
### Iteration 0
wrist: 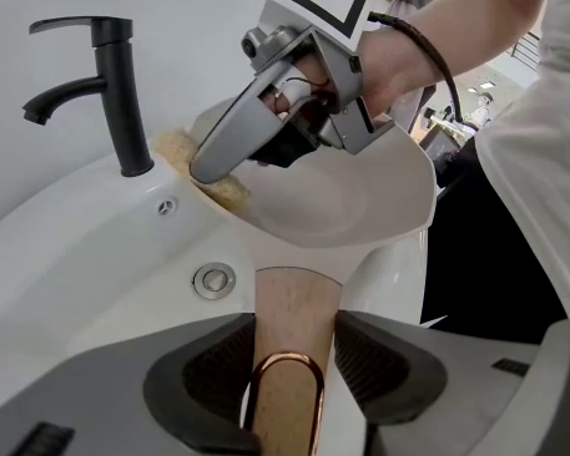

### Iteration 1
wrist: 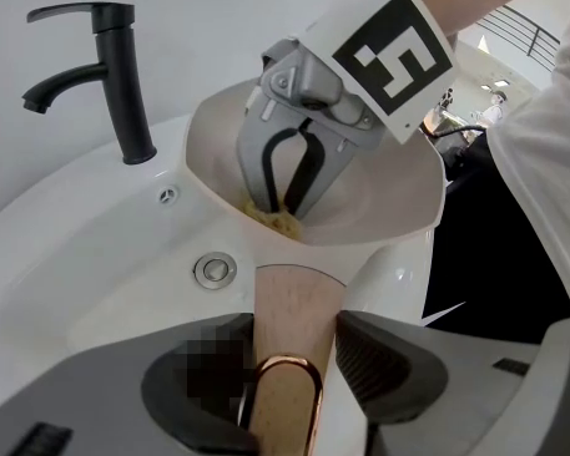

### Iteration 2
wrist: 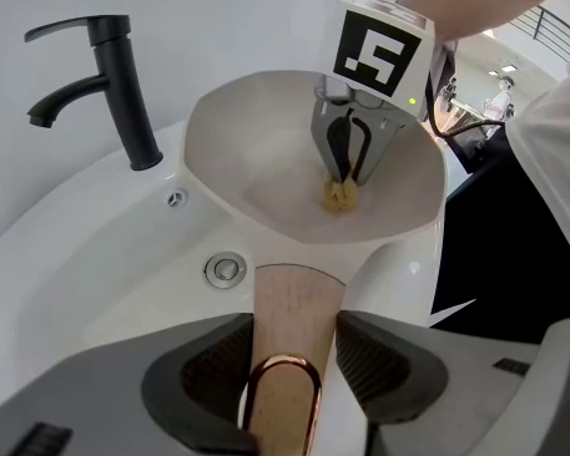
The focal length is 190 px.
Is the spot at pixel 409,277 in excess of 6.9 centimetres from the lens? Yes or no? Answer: Yes.
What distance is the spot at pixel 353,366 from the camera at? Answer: 7.4 centimetres.
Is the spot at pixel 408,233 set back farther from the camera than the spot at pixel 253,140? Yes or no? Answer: No.
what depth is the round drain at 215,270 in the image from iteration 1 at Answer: 25.9 centimetres.
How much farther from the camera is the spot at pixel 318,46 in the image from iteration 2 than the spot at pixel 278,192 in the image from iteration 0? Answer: 9.1 centimetres.
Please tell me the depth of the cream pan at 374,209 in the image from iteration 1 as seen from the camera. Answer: 23.4 centimetres.
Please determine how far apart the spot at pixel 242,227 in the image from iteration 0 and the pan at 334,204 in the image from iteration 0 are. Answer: 18.4 centimetres.
